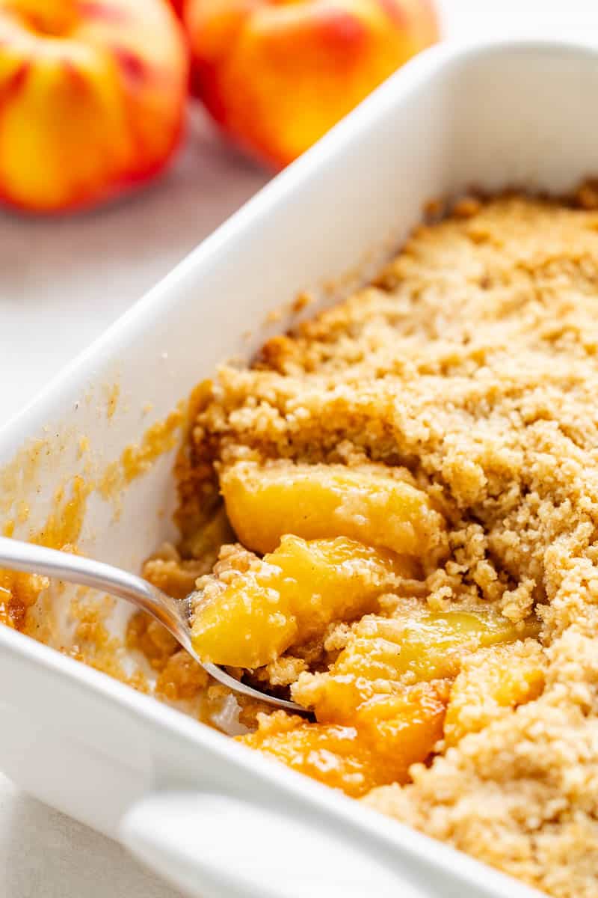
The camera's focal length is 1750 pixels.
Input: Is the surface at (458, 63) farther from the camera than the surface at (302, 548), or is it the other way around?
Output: surface at (458, 63)
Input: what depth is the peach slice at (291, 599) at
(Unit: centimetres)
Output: 39.5
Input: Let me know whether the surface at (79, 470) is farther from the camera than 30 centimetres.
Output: Yes.
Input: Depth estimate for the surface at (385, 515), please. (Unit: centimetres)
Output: 40.8
